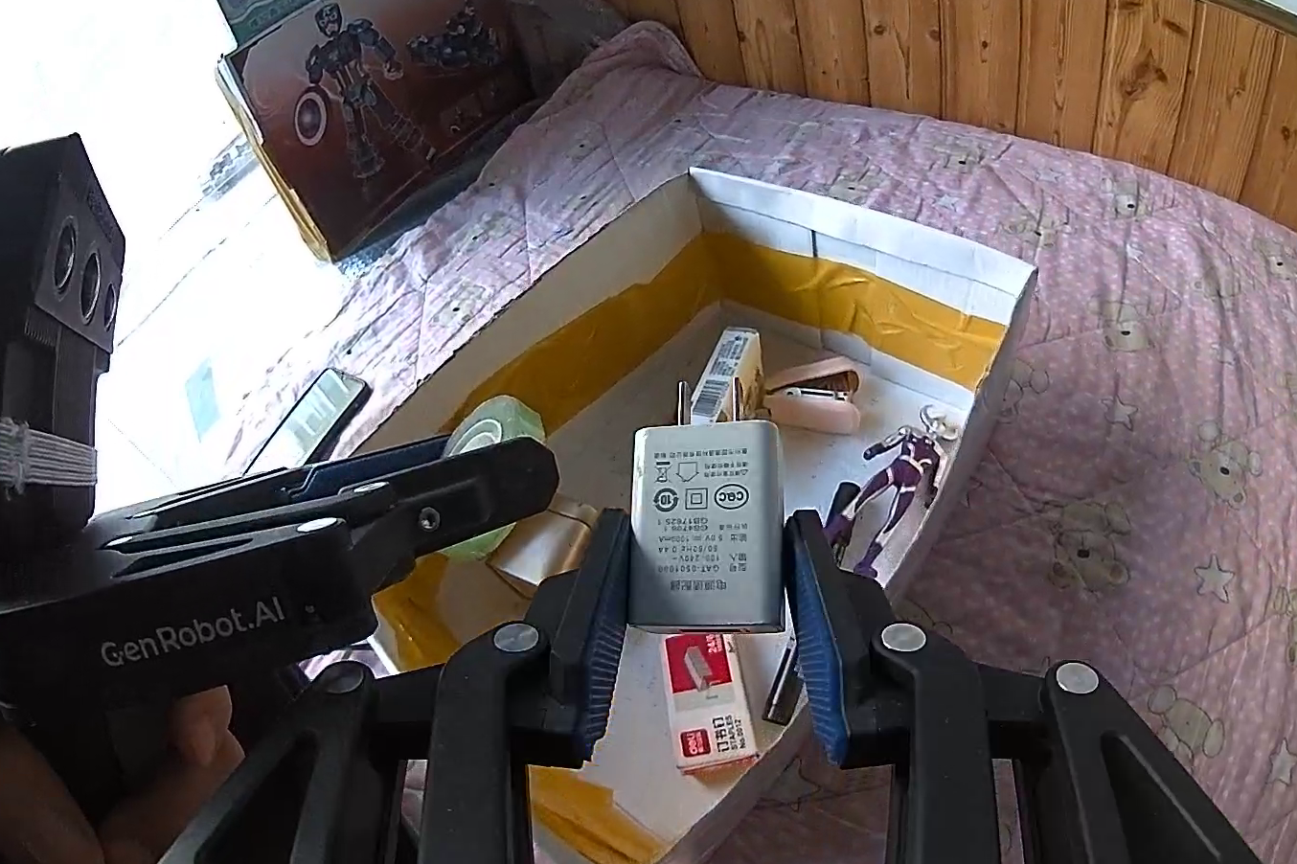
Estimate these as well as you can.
For the box at pixel (860, 246) versus the grey plug charger in the camera frame, the vertical direction is up.
Pushing the grey plug charger to the box at pixel (860, 246) moves it, in depth from the camera, farther
